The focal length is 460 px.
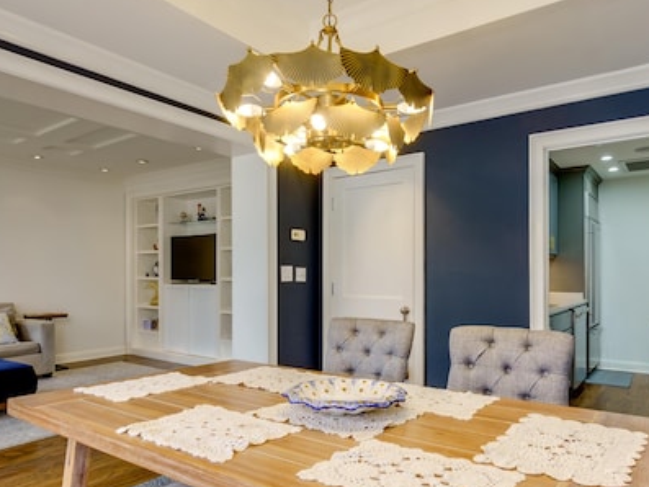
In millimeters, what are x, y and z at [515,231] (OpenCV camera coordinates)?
(1312, -82, 3029)

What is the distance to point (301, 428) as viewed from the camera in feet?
4.37

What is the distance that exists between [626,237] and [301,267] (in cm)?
405

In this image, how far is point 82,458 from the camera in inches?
69.1

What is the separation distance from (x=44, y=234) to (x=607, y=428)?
21.7ft

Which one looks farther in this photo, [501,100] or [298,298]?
[298,298]

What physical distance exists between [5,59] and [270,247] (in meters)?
1.88

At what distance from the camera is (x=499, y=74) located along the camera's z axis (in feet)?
8.91

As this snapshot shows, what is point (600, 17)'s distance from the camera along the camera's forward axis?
2041 millimetres

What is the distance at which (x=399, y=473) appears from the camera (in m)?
1.00

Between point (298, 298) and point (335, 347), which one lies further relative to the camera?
point (298, 298)

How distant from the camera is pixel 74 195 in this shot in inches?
258

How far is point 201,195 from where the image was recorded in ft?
21.6

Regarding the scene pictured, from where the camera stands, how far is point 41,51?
2.52m

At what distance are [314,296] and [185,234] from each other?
3360 mm

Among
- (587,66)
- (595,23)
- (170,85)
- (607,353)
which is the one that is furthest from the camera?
(607,353)

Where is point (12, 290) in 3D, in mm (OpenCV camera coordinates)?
(-3637, 568, 6020)

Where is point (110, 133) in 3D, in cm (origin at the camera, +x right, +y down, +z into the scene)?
(-194, -101, 464)

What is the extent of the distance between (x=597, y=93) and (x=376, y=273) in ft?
6.53

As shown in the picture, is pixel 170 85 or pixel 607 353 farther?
pixel 607 353

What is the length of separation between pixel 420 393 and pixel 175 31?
2.06m

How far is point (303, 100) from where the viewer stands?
156cm

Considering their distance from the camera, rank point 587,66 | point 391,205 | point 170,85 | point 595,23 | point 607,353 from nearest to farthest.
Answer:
point 595,23, point 587,66, point 170,85, point 391,205, point 607,353
